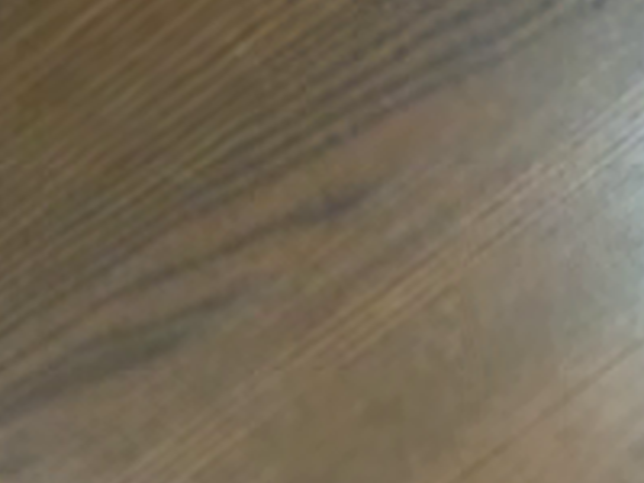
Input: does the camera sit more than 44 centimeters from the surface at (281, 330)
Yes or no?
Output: no
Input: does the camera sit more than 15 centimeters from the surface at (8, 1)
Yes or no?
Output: yes
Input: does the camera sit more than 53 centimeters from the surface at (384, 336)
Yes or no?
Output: no
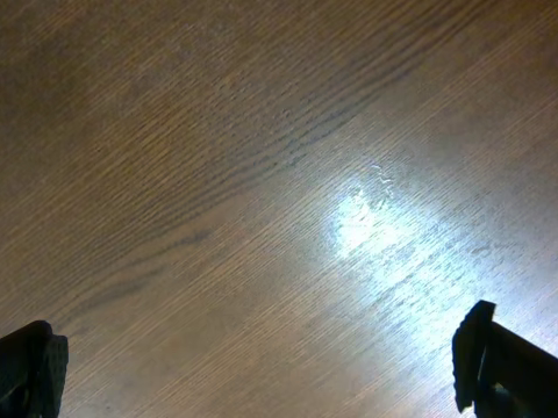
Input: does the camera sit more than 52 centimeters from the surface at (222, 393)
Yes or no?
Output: no
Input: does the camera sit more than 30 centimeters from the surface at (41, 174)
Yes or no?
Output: no
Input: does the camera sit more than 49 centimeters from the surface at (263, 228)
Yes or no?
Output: no
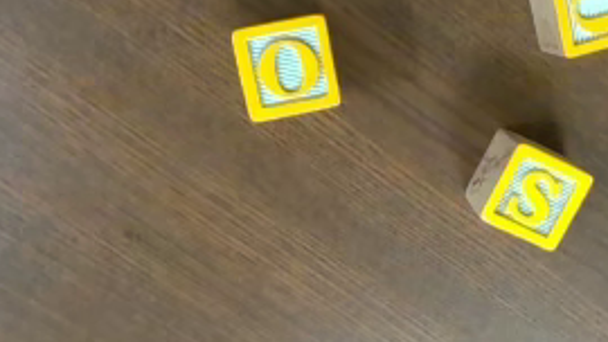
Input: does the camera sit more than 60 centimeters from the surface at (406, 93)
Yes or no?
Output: no
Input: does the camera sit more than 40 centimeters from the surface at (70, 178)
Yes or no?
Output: no
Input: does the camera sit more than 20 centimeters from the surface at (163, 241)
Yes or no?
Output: yes
